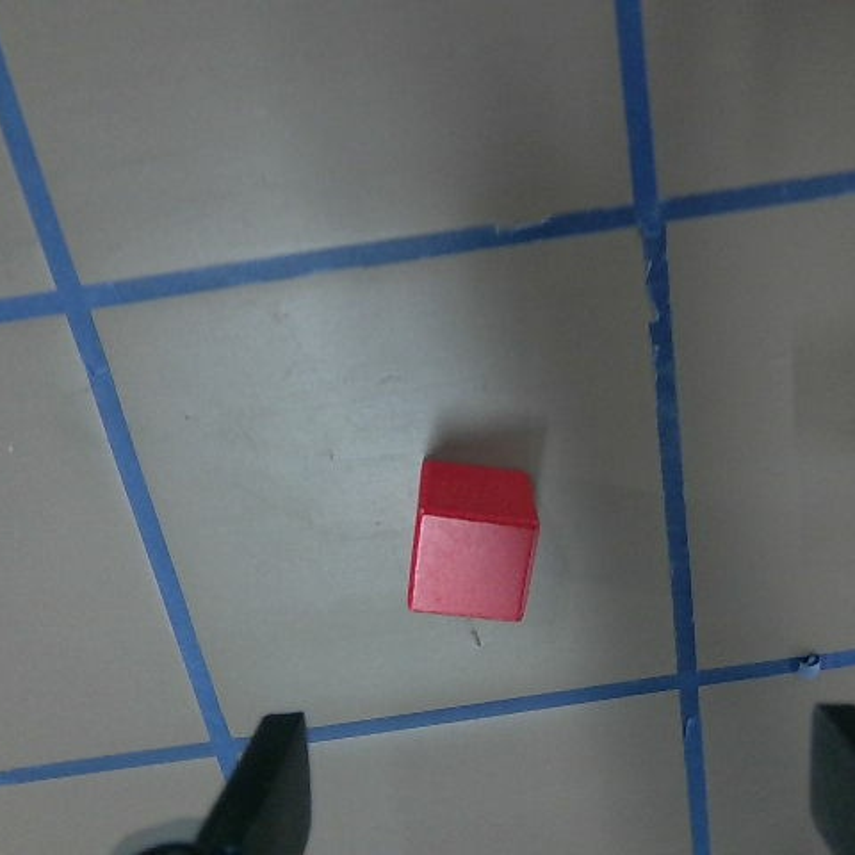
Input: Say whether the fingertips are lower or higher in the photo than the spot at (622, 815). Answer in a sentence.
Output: The fingertips are higher in the photo.
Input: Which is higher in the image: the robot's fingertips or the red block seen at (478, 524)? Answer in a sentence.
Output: The red block seen at (478, 524) is higher in the image.
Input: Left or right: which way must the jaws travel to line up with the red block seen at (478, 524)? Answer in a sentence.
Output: With the gripper as reference, the red block seen at (478, 524) sits to the left.
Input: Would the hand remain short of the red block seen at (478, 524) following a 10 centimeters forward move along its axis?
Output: Yep
